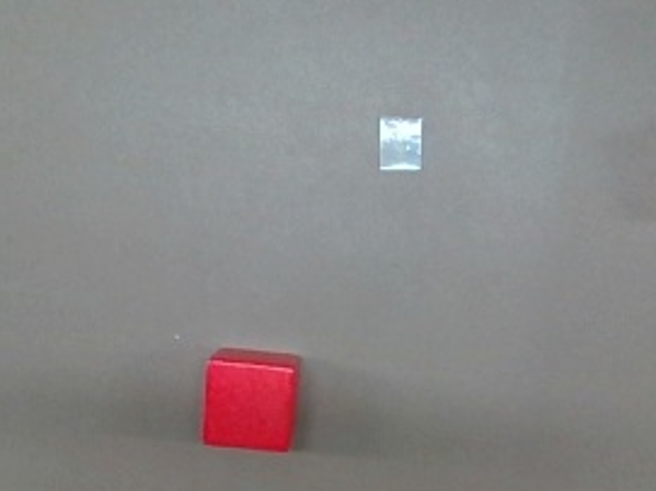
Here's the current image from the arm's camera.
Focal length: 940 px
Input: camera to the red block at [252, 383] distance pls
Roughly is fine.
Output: 51 centimetres.
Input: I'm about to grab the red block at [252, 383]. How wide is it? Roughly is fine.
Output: 5 centimetres.
